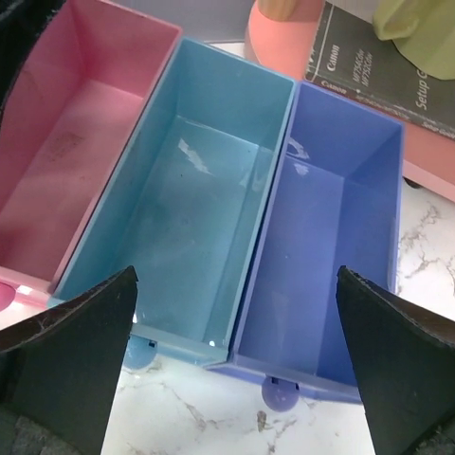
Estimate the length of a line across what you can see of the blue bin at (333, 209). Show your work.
Actual span ≈ 18.8 cm
Opposite edges: (279, 410), (370, 109)
Span in pixels = √((370 − 279)² + (410 − 109)²) = 314 px
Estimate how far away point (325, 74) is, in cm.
27.9
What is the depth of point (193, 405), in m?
0.209
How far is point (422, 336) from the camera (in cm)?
8.2
